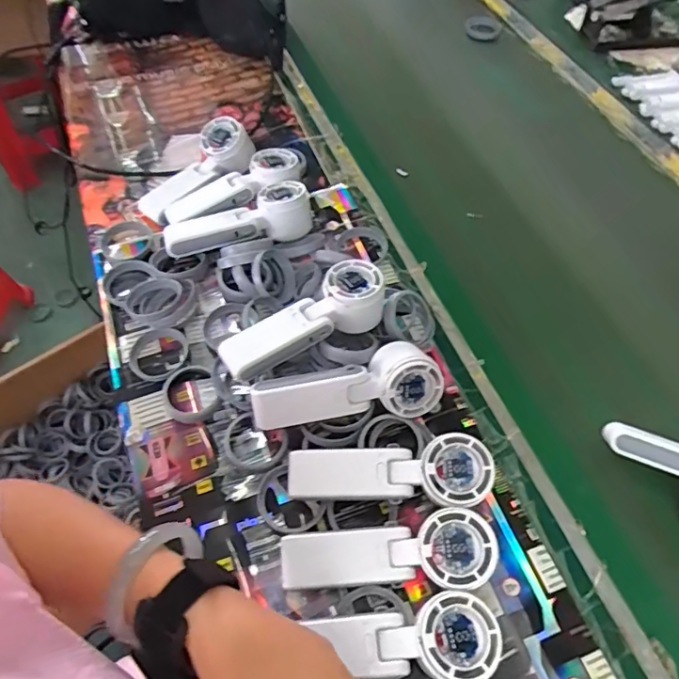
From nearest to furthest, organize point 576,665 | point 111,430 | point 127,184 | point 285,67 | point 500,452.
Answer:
point 576,665 → point 500,452 → point 127,184 → point 285,67 → point 111,430

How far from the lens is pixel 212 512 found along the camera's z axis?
1.512 ft

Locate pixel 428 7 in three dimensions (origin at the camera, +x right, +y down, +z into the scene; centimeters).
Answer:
(20.3, -75.9, 120.3)

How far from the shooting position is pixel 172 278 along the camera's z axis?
0.58 meters

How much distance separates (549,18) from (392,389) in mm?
821

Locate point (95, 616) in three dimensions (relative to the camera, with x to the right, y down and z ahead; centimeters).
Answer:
(-16.0, 18.1, 34.4)

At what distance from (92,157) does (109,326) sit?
0.32 meters

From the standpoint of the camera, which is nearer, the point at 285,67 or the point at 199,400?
the point at 199,400

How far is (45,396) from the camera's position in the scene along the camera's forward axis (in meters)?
1.16

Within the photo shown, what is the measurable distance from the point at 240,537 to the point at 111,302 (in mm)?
301

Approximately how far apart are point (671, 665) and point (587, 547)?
0.10 m

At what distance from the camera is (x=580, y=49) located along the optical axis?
86.7 cm

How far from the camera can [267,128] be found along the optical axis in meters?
0.77

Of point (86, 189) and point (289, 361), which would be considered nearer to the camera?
point (289, 361)

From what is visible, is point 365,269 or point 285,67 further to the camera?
point 285,67

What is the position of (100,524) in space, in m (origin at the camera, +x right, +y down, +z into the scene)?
(-0.165, 0.127, 0.362)

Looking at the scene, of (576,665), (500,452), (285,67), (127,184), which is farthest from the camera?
(285,67)

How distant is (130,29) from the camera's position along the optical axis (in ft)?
3.29

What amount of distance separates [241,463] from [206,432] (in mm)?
48

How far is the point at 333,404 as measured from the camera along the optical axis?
470 mm

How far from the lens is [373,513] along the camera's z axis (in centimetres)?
46.6

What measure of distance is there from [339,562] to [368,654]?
0.07 meters

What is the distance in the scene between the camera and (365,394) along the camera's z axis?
474 mm
